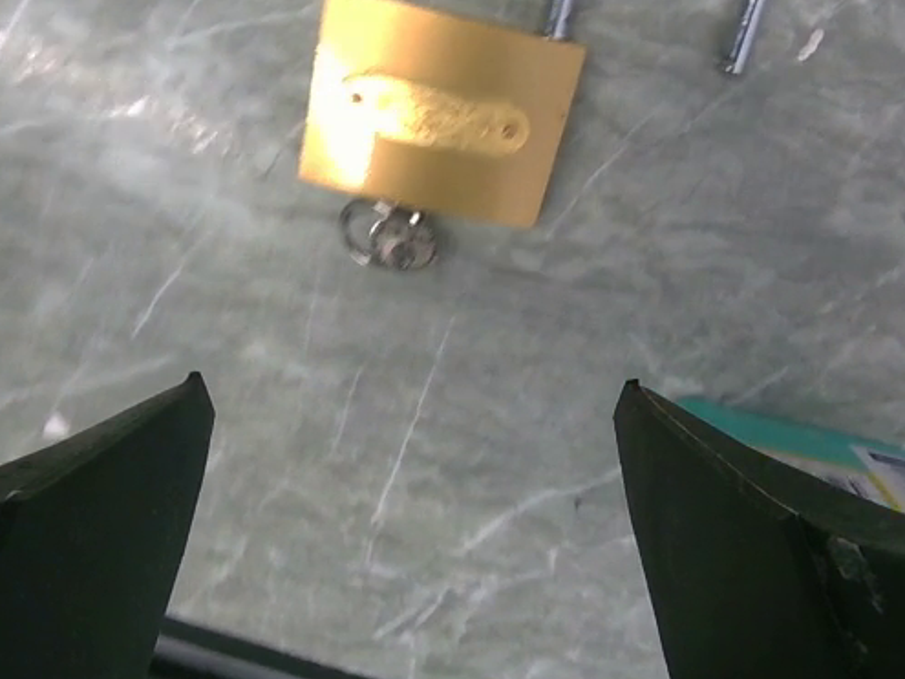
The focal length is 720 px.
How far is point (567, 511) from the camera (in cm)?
25.8
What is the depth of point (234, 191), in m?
0.211
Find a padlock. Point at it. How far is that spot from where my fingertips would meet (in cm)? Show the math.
Where the fingertips would meet: pixel (409, 400), depth ≈ 14.9 cm
Padlock: pixel (436, 108), depth ≈ 18.3 cm
Ahead = object depth - fingertip depth = 18.3 - 14.9 = 3.4 cm
Right of the fingertips ≈ 0.5 cm
Down from the fingertips ≈ -7.0 cm
Total distance = √(ahead² + right² + down²) = √(3.4² + 0.5² + (-7.0)²) = 7.8 cm
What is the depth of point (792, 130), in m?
0.199
